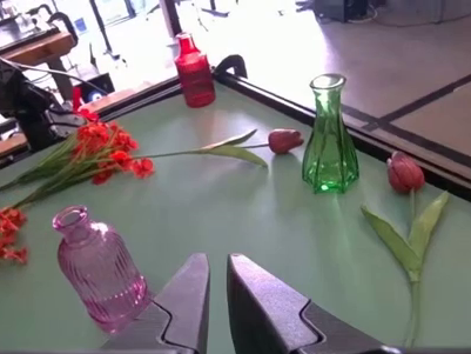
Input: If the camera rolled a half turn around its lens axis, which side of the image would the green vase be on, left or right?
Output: Left.
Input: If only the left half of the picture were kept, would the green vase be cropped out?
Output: Yes.
